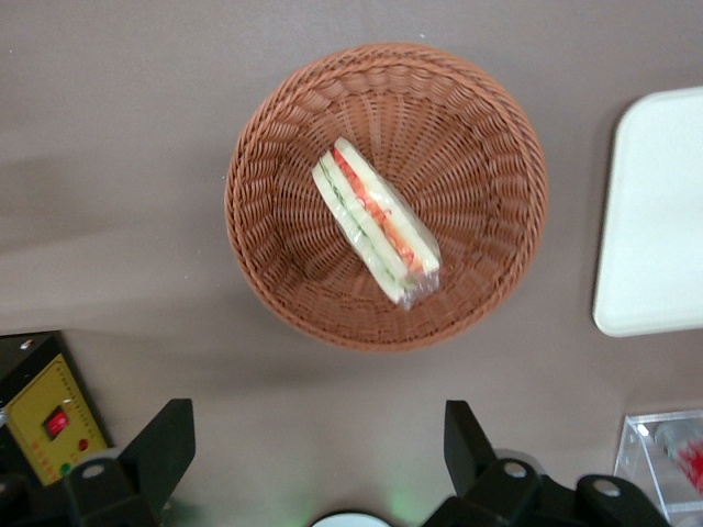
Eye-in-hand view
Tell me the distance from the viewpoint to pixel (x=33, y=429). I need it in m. I'd estimate 0.449 m.
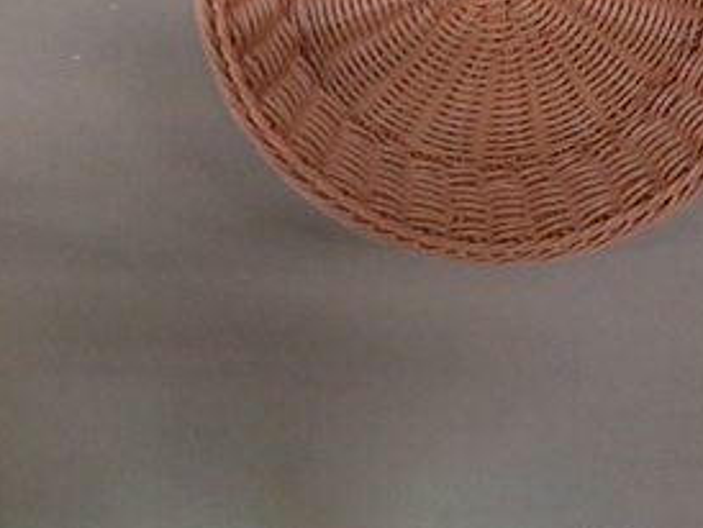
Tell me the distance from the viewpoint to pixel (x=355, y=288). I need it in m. I'd estimate 0.593 m.
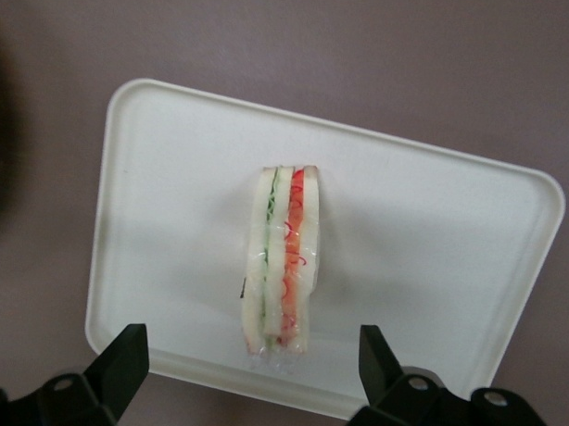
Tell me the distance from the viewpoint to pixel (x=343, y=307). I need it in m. I'd estimate 0.326 m.
